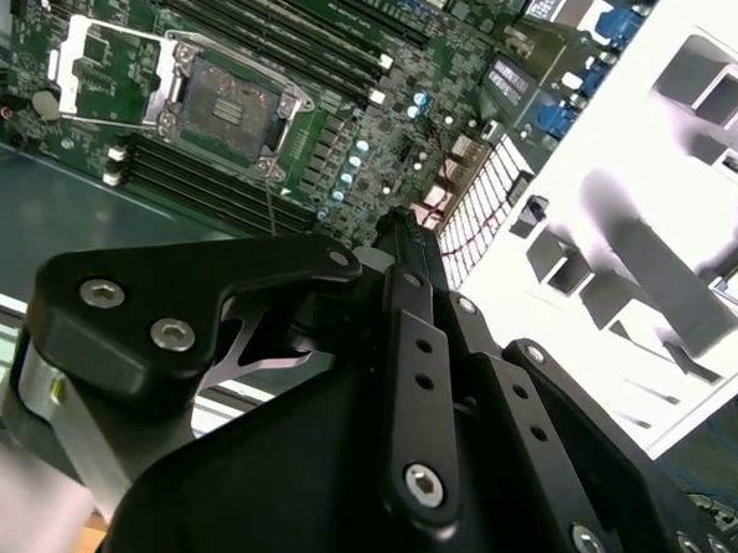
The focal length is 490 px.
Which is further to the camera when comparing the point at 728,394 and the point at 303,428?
the point at 728,394

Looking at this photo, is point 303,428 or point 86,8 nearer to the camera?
point 303,428

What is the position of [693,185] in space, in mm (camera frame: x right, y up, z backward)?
(242, 68, -362)

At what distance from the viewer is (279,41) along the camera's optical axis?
309 mm

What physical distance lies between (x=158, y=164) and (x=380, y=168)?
160mm

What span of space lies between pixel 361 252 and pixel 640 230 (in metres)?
0.320

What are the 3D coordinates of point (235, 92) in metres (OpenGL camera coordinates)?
(-0.089, 0.123, -0.326)

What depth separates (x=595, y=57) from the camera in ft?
0.679

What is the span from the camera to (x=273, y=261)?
0.339ft

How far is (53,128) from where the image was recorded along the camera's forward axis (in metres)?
0.347

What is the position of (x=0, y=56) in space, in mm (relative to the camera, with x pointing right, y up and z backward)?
(-255, 152, -337)

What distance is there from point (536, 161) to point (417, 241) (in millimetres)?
100

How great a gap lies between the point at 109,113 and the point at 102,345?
330 mm

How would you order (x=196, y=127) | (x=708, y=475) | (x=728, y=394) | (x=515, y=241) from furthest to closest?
(x=708, y=475) → (x=728, y=394) → (x=196, y=127) → (x=515, y=241)

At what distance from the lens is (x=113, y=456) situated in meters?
0.066

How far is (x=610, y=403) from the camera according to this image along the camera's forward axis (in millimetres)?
489

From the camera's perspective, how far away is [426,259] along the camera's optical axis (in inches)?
5.81

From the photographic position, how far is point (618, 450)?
9.6cm

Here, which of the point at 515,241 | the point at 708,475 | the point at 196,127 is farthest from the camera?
the point at 708,475

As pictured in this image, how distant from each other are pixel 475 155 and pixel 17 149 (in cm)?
32.2

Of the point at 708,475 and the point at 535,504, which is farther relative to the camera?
the point at 708,475

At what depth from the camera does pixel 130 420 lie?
0.072 m

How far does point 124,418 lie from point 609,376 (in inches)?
19.14
